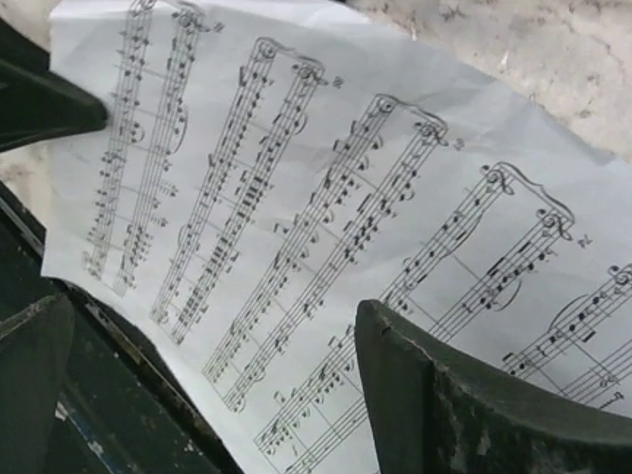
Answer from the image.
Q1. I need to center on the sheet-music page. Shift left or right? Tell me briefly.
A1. To reach the sheet-music page, the hand has to go right.

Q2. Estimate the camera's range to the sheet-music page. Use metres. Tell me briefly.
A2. The camera sees the sheet-music page at a depth of 0.218 m.

